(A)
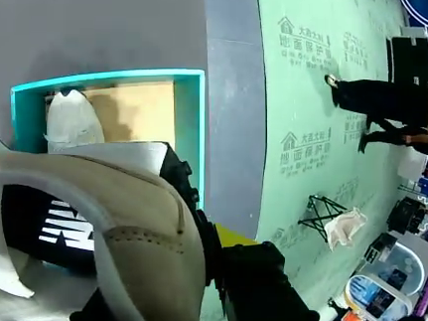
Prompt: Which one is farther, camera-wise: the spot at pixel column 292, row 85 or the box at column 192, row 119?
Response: the spot at pixel column 292, row 85

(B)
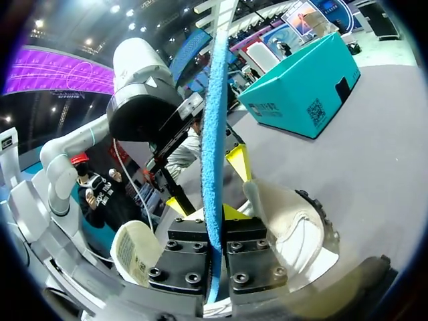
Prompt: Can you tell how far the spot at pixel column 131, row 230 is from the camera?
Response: 0.1 m

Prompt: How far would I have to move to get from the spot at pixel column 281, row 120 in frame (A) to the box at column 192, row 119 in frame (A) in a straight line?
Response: 1.4 m

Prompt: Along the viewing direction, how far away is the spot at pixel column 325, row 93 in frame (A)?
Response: 1.8 m

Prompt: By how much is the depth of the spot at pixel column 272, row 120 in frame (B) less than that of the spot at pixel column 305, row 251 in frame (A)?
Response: 2.1 m

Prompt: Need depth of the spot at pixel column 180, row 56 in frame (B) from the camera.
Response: 6.1 m

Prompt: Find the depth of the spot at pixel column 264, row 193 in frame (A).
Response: 1.7 m

